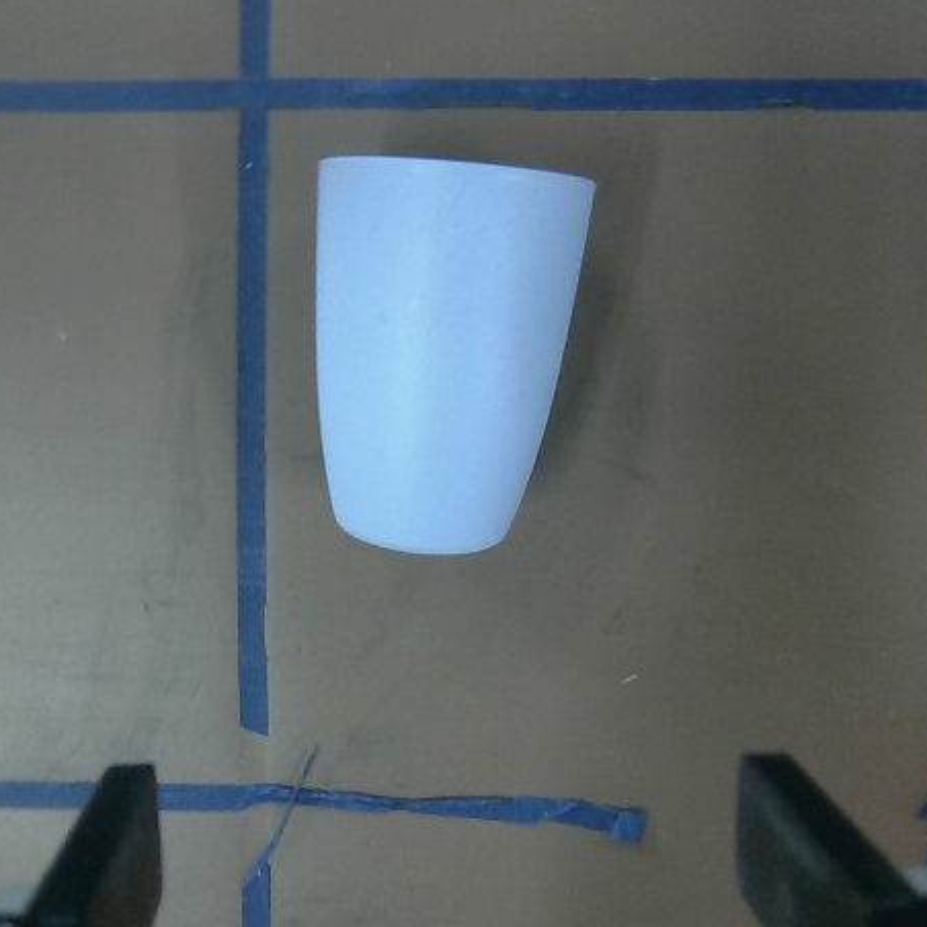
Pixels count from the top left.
The lateral offset of the cup at column 446, row 259 from the gripper fingertips is seven millimetres right.
Pointing the TCP at the cup at column 446, row 259 means moving it in the image up.
The estimated depth of the cup at column 446, row 259 from the camera is two hundred forty-six millimetres.
